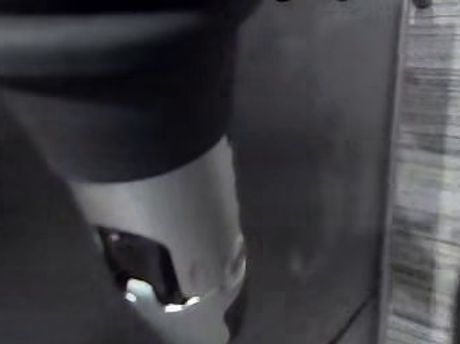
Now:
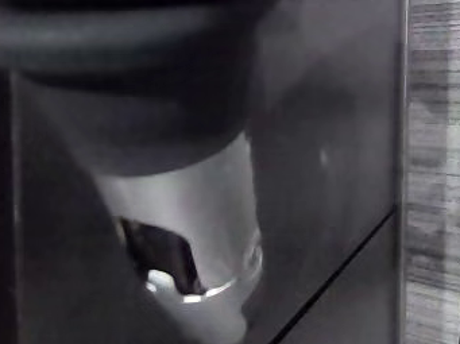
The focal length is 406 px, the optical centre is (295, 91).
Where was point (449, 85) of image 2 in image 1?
[443, 150]
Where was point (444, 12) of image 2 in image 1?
[442, 77]
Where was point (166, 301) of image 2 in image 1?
on the gripper
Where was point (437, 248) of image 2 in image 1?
[424, 316]
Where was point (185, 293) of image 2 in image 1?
on the gripper
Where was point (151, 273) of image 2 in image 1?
on the gripper
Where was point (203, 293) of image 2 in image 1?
on the gripper
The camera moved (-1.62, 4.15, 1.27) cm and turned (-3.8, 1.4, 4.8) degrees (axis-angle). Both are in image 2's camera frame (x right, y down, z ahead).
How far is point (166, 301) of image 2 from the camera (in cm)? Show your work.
In image 1: it moves with the camera, so can't triangulate
Depth by eye ~ 8.3 cm
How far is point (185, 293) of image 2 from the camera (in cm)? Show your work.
In image 1: it moves with the camera, so can't triangulate
Depth by eye ~ 8.3 cm
